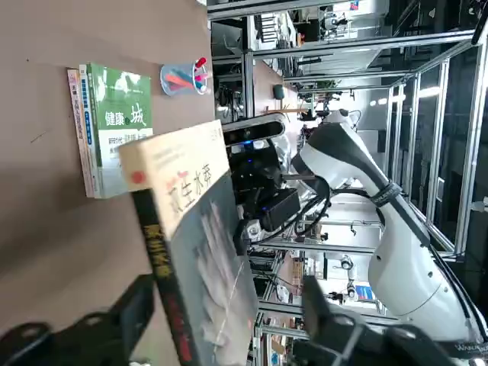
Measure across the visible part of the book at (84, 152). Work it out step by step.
Real span ≈ 22.7 cm
Opposite edges: (72, 69), (91, 197)
Apparent span = √((91 − 72)² + (197 − 69)²) = 129 px
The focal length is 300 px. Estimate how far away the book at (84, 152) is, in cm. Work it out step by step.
Depth = focal length × real span ÷ apparent span = 300 × 22.7 ÷ 129 = 52.8 cm
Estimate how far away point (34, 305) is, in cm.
45.9
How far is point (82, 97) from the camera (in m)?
0.512
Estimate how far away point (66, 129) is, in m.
0.508
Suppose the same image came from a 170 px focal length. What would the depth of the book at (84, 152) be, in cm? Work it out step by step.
Depth = focal length × real span ÷ apparent span = 170 × 22.7 ÷ 129 = 29.9 cm
